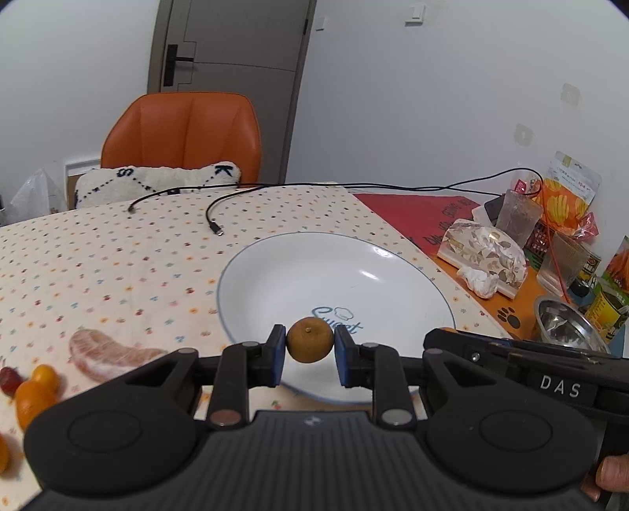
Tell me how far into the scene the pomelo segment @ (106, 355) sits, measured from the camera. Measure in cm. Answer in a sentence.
The pomelo segment @ (106, 355) has a depth from the camera of 16.5 cm.
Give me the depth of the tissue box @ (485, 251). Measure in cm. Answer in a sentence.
The depth of the tissue box @ (485, 251) is 36.1 cm.
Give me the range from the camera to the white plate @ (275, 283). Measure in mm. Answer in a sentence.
In camera coordinates, the white plate @ (275, 283) has a depth of 279 mm.
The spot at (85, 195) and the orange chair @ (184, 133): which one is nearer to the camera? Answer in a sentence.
Of the spot at (85, 195) and the orange chair @ (184, 133), nearest the camera position is the spot at (85, 195).
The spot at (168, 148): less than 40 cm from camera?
No.
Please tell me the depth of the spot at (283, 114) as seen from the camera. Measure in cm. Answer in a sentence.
Measured from the camera, the spot at (283, 114) is 159.8 cm away.
